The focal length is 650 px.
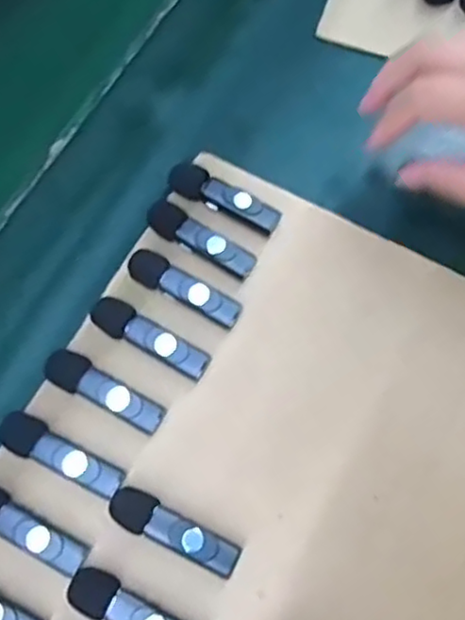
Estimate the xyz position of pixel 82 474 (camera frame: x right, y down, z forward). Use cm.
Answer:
(-7.2, 7.8, 31.9)

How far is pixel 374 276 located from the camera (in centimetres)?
35.8

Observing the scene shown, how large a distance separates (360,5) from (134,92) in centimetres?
16.0

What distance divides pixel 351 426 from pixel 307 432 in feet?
0.077

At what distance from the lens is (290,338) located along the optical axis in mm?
343

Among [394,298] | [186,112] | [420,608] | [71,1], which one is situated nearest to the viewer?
[420,608]

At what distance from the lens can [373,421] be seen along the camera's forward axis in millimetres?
336

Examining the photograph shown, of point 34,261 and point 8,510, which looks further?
point 34,261

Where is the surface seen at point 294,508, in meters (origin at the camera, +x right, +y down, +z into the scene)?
(0.031, 0.096, 0.323)

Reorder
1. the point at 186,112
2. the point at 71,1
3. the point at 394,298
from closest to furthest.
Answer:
the point at 394,298 → the point at 186,112 → the point at 71,1

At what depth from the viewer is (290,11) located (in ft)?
1.350

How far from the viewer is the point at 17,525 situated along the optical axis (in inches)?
12.20

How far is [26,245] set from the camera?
1.243 feet

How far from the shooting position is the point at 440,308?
35.4 centimetres

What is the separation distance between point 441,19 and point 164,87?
0.615 ft

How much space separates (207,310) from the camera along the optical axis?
1.125 feet

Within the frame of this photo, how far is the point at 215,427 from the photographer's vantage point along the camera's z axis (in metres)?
0.332

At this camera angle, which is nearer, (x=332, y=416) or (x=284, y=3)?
(x=332, y=416)

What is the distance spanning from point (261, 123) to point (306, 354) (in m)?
0.148

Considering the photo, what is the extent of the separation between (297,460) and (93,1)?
353mm

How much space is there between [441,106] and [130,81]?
208mm

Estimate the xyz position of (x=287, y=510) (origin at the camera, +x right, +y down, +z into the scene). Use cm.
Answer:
(2.7, 9.7, 32.3)
